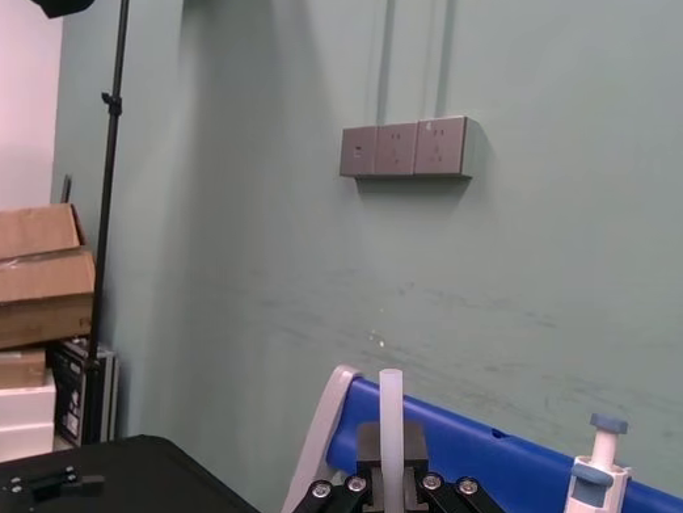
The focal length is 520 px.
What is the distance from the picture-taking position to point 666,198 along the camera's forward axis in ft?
1.913

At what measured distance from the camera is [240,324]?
1.223 meters

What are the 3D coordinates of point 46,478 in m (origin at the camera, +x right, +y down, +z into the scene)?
(-0.257, 0.194, 0.456)

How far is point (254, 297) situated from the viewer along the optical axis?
1.185m

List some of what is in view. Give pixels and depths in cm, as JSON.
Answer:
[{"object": "rod", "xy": [391, 420], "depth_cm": 15.7}]

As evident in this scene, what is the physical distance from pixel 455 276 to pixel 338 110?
415 millimetres

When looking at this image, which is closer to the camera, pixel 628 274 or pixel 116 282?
pixel 628 274

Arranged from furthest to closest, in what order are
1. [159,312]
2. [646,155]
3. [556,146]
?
[159,312]
[556,146]
[646,155]

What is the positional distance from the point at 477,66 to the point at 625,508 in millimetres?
664

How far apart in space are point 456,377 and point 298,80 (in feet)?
2.269

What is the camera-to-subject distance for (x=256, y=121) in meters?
1.203

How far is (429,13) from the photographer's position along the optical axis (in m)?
0.846

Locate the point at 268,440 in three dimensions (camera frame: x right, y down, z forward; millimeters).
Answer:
(-160, 402, 1135)

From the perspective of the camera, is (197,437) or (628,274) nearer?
(628,274)

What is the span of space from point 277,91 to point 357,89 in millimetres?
256

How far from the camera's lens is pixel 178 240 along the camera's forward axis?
1.467 metres

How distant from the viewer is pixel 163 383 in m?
1.509

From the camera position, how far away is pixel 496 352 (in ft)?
2.421
